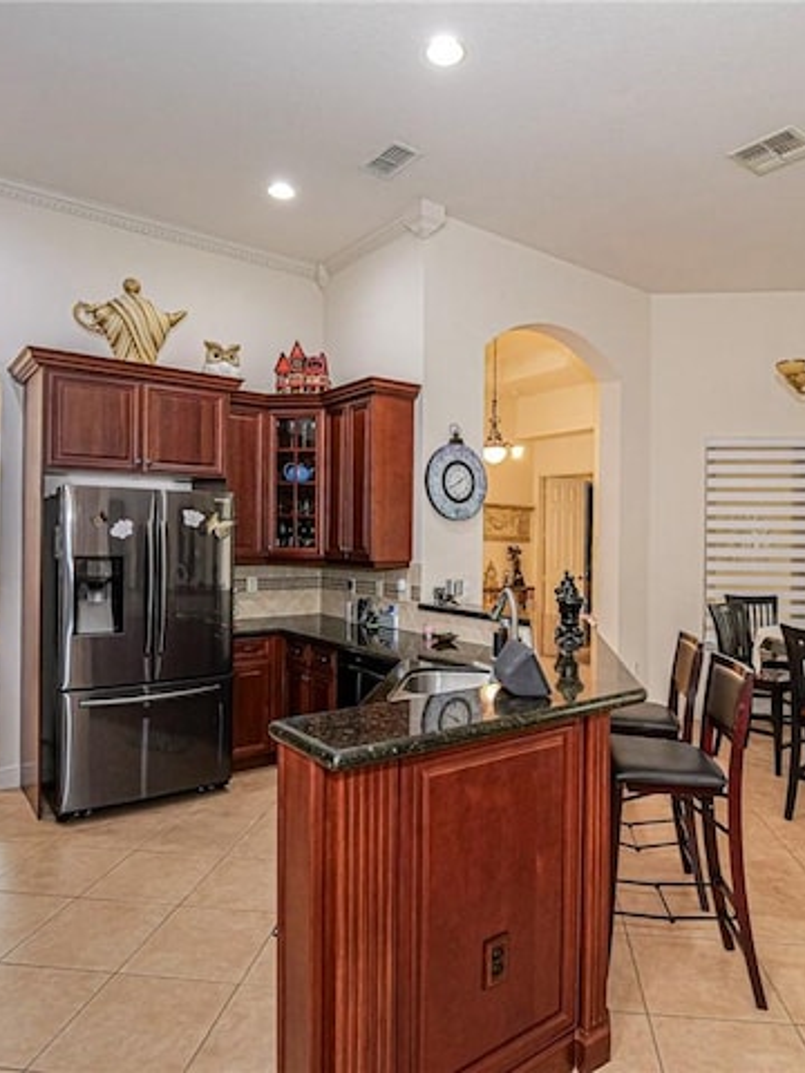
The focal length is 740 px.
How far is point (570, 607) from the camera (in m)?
2.482
